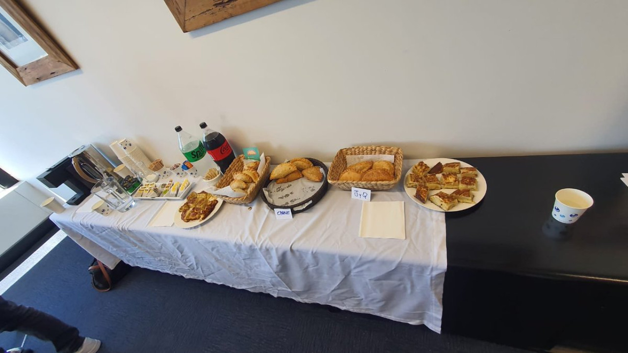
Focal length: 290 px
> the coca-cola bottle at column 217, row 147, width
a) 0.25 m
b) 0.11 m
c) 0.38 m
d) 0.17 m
b
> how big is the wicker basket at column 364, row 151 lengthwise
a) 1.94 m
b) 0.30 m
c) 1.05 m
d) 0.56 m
b
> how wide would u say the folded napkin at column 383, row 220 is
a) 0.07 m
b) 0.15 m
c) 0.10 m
b
